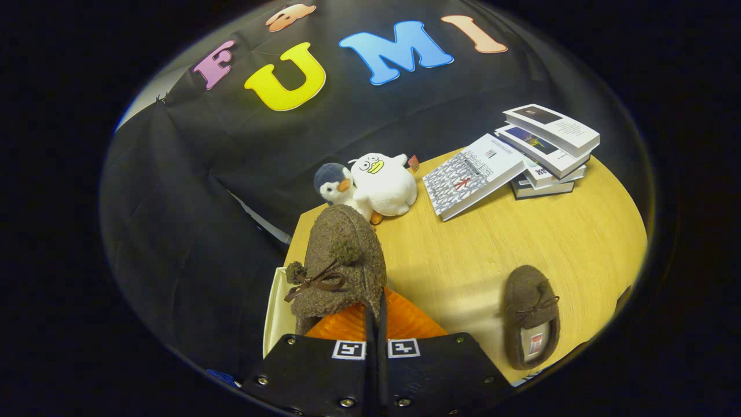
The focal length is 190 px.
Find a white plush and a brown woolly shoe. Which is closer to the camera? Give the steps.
White plush: at (384, 181), depth ≈ 45.2 cm
Brown woolly shoe: at (320, 302), depth ≈ 10.8 cm
Comparison: 10.8 < 45.2
Answer: brown woolly shoe
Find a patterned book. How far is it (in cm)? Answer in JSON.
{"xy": [487, 164], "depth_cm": 36.8}
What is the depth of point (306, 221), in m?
0.765
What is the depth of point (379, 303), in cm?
11.3
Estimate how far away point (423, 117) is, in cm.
60.7
